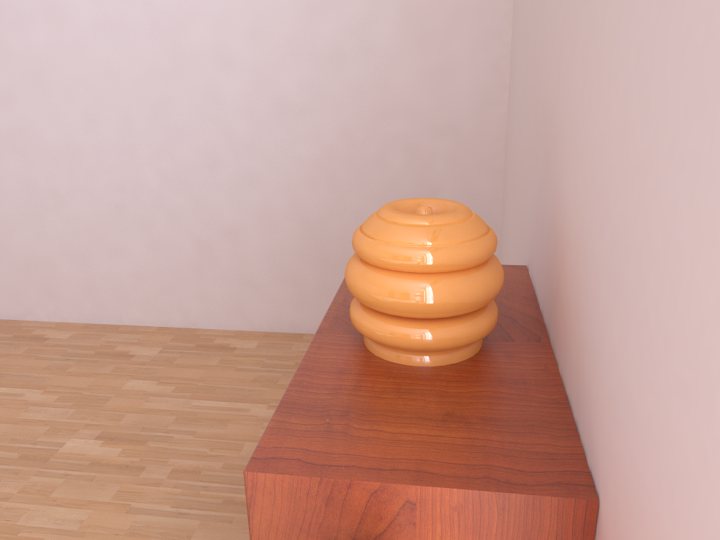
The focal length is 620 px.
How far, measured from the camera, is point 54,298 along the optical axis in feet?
8.93

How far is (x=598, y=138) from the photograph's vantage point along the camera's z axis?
749mm

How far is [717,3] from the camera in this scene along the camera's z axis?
41 centimetres

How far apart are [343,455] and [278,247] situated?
1.76m

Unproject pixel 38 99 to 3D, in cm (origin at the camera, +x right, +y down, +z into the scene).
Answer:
(-126, -67, 243)

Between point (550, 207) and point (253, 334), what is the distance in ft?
5.64

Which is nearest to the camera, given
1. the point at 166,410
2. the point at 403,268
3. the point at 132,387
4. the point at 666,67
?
the point at 666,67

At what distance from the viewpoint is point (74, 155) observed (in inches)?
97.9

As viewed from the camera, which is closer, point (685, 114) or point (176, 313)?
point (685, 114)

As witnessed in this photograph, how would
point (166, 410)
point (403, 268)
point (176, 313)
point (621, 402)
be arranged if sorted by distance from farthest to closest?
point (176, 313)
point (166, 410)
point (403, 268)
point (621, 402)

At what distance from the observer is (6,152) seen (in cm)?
253

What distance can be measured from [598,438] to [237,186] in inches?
76.7

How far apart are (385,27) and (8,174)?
5.40 feet

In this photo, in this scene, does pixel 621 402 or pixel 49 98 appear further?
pixel 49 98

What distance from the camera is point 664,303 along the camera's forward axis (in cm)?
50

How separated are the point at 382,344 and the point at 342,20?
1.54m

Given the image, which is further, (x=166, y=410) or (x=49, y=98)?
(x=49, y=98)

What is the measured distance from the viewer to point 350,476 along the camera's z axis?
2.42 ft

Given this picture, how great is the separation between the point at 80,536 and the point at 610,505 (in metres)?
1.34

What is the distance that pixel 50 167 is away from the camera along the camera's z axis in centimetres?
252

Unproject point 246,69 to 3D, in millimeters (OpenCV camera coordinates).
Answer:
(-415, -730, 2276)

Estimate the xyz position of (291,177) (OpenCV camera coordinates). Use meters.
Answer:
(-0.26, -0.35, 2.38)

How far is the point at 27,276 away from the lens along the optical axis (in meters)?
2.71
